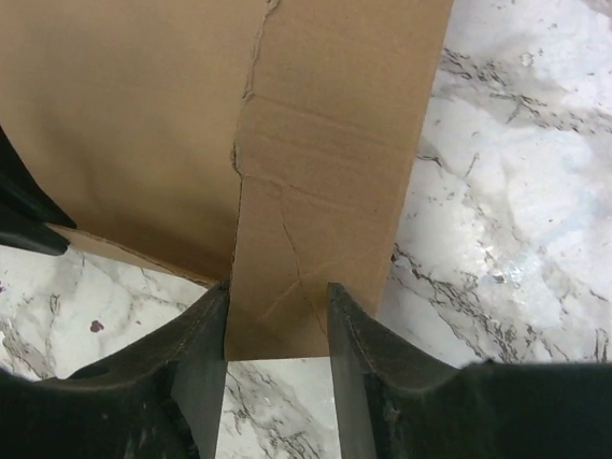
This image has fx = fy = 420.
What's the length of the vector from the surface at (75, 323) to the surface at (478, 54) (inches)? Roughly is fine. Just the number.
11
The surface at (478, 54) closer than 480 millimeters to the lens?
yes
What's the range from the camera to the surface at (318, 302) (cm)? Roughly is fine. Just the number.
15
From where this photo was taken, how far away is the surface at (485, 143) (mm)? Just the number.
201
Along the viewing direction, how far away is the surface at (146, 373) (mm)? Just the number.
72
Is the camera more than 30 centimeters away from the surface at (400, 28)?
no
